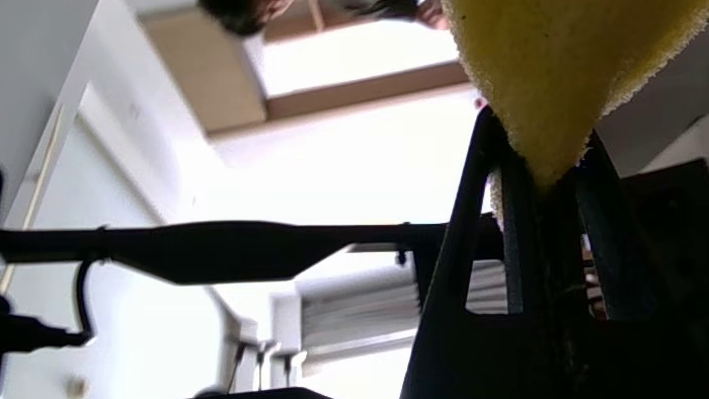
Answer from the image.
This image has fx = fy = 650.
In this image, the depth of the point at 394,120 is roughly three hundred eighty-nine centimetres.
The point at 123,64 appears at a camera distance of three hundred thirty-four centimetres.
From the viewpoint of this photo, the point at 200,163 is three hundred ninety-two centimetres away.
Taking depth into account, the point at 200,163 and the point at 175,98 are forty-seven centimetres apart.
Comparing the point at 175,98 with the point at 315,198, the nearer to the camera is the point at 175,98.
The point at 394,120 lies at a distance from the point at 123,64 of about one hundred forty-seven centimetres.
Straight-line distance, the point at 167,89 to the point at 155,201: fifty-eight centimetres.
